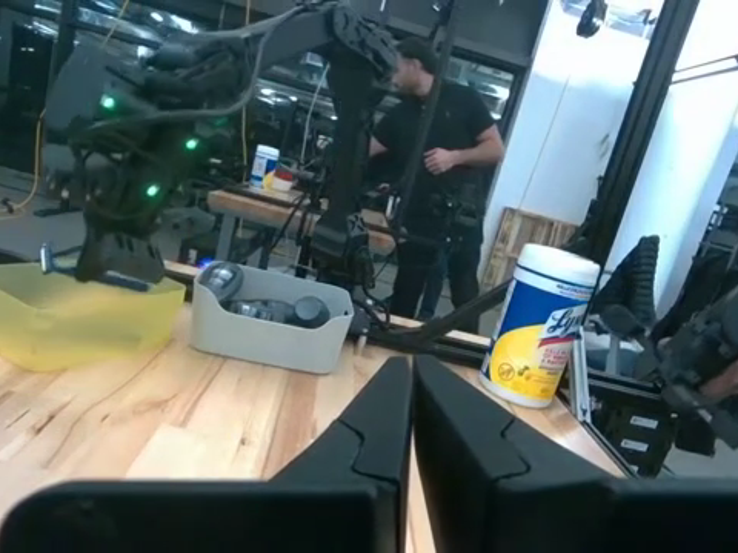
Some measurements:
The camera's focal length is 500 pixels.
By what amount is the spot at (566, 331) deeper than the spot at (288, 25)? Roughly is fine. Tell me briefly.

Roughly 141 mm farther from the camera.

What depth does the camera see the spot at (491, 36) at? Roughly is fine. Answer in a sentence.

I'd say 4144 mm.

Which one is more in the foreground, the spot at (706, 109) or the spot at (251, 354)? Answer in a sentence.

The spot at (251, 354) sits closer.

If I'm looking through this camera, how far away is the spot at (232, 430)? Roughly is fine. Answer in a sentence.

The spot at (232, 430) sits about 455 mm away.

